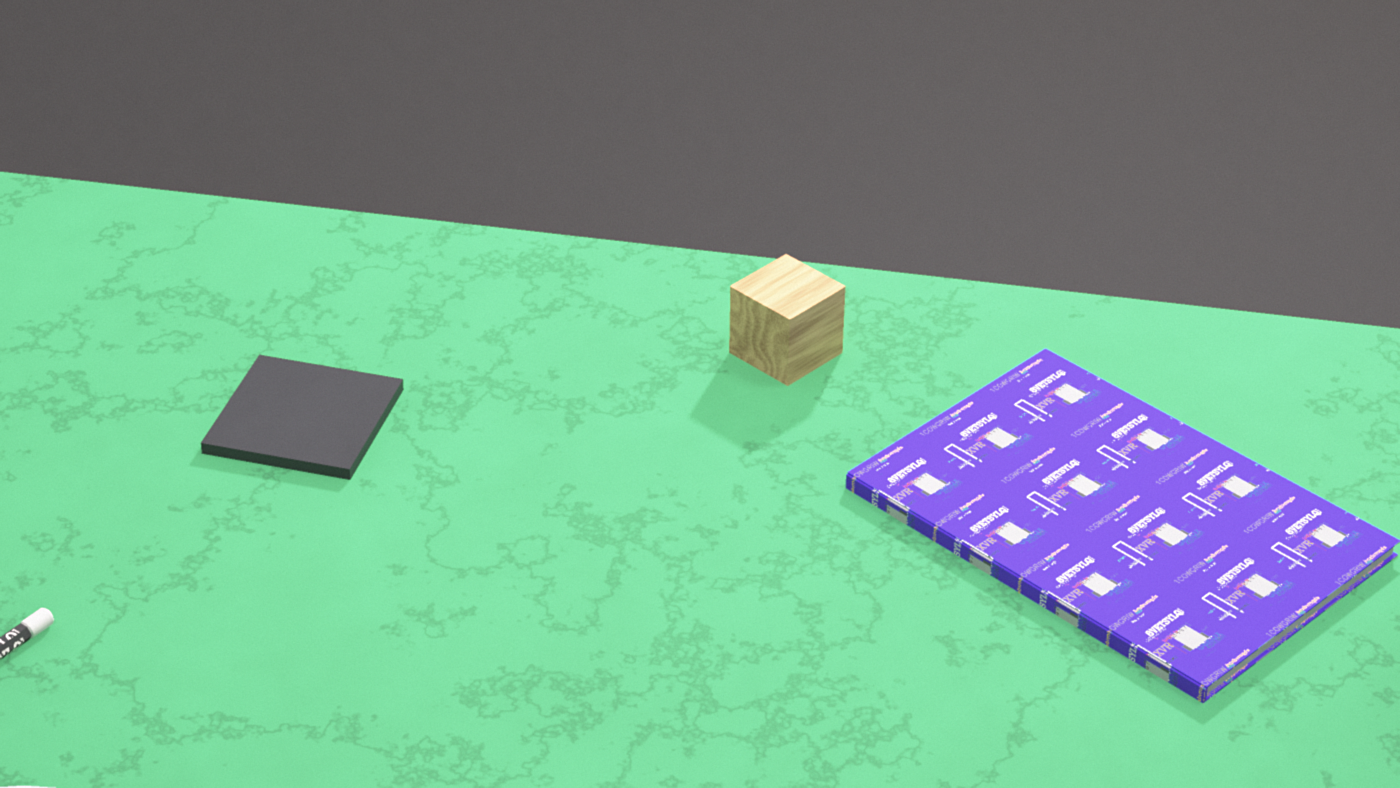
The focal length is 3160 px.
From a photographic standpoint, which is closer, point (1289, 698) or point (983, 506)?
point (1289, 698)

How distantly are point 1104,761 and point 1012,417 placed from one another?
0.766ft

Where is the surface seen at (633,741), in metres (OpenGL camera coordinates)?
(-0.028, -0.149, -1.349)

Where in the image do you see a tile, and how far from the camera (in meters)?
(303,417), 1.523 meters

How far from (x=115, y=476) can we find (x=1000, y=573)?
420mm

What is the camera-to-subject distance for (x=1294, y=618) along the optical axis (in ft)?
4.608

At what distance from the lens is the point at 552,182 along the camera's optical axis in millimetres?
2916

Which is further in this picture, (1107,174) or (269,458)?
(1107,174)

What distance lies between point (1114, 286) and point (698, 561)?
139.8 cm

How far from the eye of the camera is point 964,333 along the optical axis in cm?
159.6

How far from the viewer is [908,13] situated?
3.177 m

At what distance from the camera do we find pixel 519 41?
3125 millimetres

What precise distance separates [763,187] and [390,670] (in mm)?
1571

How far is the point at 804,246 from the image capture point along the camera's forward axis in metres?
2.833

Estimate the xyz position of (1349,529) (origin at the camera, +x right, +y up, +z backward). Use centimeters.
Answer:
(30.0, -6.3, -145.6)

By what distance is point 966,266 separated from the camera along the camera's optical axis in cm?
281.0

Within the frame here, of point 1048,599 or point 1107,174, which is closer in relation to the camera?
point 1048,599

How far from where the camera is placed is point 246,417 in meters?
1.523
